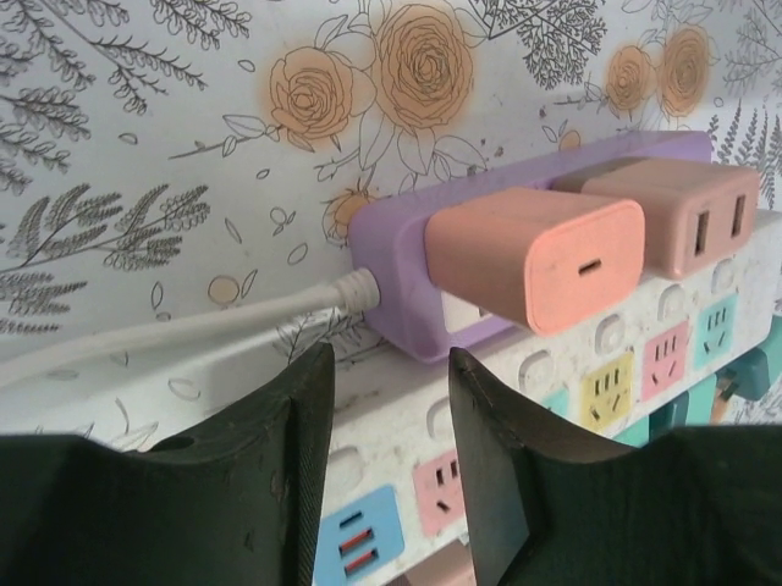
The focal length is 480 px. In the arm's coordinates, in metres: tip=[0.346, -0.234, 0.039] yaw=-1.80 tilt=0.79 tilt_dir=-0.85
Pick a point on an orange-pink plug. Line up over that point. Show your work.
Orange-pink plug: at (550, 258)
Spot straight below the gripper: (350, 328)
Error right in the picture ≈ 0.016 m
Error up in the picture ≈ 0.036 m
Picture right, in the arm's axes = (cos(yaw), sin(yaw)) = (cos(-1.80), sin(-1.80)) = (-0.227, -0.974)
Picture up, in the arm's axes = (-sin(yaw), cos(yaw)) = (0.974, -0.227)
Move = error right · picture right + error up · picture up = 0.016 · (-0.227, -0.974) + 0.036 · (0.974, -0.227) = (0.031, -0.024) m
Target = tip + move = (0.346, -0.234) + (0.031, -0.024) = (0.377, -0.258) m
Distance to move = √(0.031² + (-0.024)²) = 0.039 m
Lined up before the move (within 0.02 m)? 0.039 ≥ 0.02, so no
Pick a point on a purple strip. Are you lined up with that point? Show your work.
Purple strip: at (396, 263)
Spot straight below the gripper: (350, 328)
Error right in the picture ≈ 0.000 m
Error up in the picture ≈ 0.029 m
Picture right, in the arm's axes = (cos(yaw), sin(yaw)) = (cos(-1.80), sin(-1.80)) = (-0.227, -0.974)
Picture up, in the arm's axes = (-sin(yaw), cos(yaw)) = (0.974, -0.227)
Move = error right · picture right + error up · picture up = 0.000 · (-0.227, -0.974) + 0.029 · (0.974, -0.227) = (0.028, -0.007) m
Target = tip + move = (0.346, -0.234) + (0.028, -0.007) = (0.374, -0.241) m
Distance to move = √(0.028² + (-0.007)²) = 0.029 m
Lined up (within 0.02 m)? 0.029 ≥ 0.02, so no
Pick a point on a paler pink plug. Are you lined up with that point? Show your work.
Paler pink plug: at (683, 215)
Spot straight below the gripper: (350, 328)
Error right in the picture ≈ 0.060 m
Error up in the picture ≈ 0.044 m
Picture right, in the arm's axes = (cos(yaw), sin(yaw)) = (cos(-1.80), sin(-1.80)) = (-0.227, -0.974)
Picture up, in the arm's axes = (-sin(yaw), cos(yaw)) = (0.974, -0.227)
Move = error right · picture right + error up · picture up = 0.060 · (-0.227, -0.974) + 0.044 · (0.974, -0.227) = (0.029, -0.068) m
Target = tip + move = (0.346, -0.234) + (0.029, -0.068) = (0.375, -0.302) m
Distance to move = √(0.029² + (-0.068)²) = 0.074 m
Lined up (within 0.02 m)? 0.074 ≥ 0.02, so no
